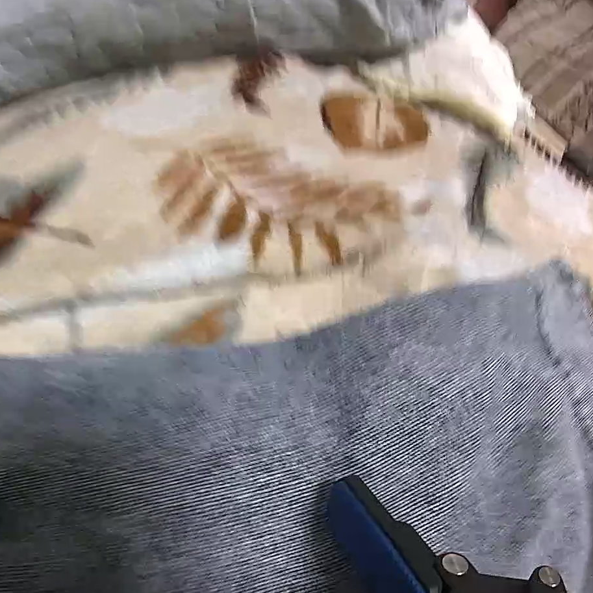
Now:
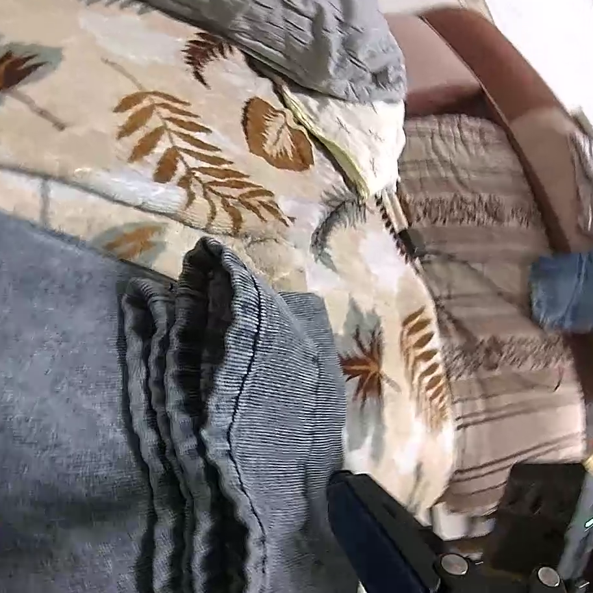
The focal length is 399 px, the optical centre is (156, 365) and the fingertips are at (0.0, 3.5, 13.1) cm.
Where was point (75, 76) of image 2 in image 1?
[103, 180]
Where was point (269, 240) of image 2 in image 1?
[385, 252]
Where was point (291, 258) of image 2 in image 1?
[424, 261]
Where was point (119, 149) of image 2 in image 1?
[166, 232]
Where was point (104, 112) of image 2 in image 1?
[141, 201]
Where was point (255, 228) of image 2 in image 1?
[361, 246]
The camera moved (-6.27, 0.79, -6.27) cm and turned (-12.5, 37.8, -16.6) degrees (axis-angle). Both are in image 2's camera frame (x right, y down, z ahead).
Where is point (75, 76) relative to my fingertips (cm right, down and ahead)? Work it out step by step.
Match in image 1: (103, 180)
Lens distortion: too large to triangulate
Estimated depth ~ 20.4 cm
Right of the camera ~ -5.2 cm
Down from the camera ~ -18.7 cm
From the fingertips = (right, down, depth) - fingertips = (-5.2, -18.7, 20.4) - (0.0, 3.5, 13.1) = (-5.2, -22.2, 7.3) cm
Is that point where the fingertips would close? no
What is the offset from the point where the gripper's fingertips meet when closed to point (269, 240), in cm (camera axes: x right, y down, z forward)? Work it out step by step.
Match in image 1: (385, 252)
Lens distortion: too large to triangulate
Estimated depth ~ 23.2 cm
Right of the camera ~ 7.0 cm
Down from the camera ~ -7.7 cm
From the fingertips = (right, down, depth) - fingertips = (7.0, -7.7, 23.2) - (0.0, 3.5, 13.1) = (7.0, -11.2, 10.1) cm
Is that point where the fingertips would close? no
